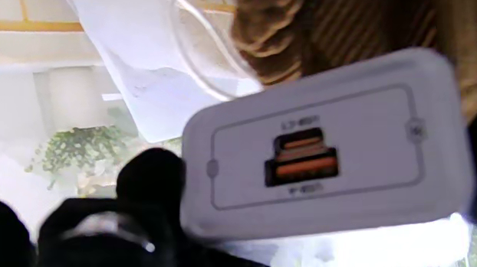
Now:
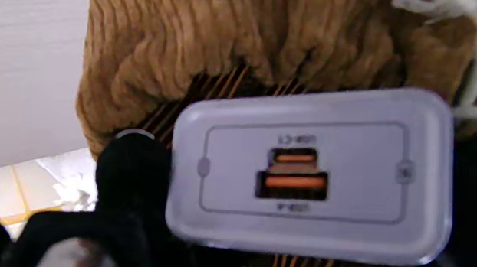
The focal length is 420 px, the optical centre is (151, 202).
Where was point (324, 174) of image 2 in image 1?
moved
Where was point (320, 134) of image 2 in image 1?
moved
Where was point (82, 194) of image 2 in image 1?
[87, 17]
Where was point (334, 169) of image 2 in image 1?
moved
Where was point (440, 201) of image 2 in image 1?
moved
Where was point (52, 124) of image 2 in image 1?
out of view
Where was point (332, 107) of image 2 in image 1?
moved
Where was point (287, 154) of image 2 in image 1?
moved
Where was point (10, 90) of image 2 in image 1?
out of view
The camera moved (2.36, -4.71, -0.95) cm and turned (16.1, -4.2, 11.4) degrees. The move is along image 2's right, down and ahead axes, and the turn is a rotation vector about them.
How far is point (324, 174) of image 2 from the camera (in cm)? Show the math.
Match in image 1: it moved, so can't triangulate
Estimated depth ≈ 7.0 cm
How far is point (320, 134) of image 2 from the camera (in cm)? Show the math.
Match in image 1: it moved, so can't triangulate
Estimated depth ≈ 7.0 cm
